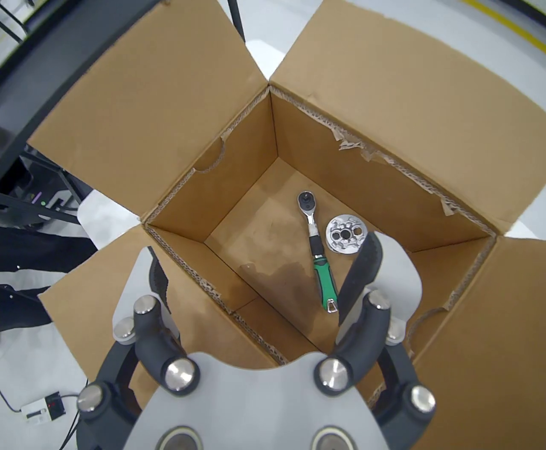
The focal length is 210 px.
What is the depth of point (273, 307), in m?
0.347
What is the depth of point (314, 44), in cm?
22.8
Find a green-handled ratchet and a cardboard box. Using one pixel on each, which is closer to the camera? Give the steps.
Green-handled ratchet: at (318, 252), depth ≈ 33.8 cm
Cardboard box: at (384, 106), depth ≈ 20.9 cm
Compare the depths: 20.9 < 33.8
Closer to the camera: cardboard box
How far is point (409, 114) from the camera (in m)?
0.202
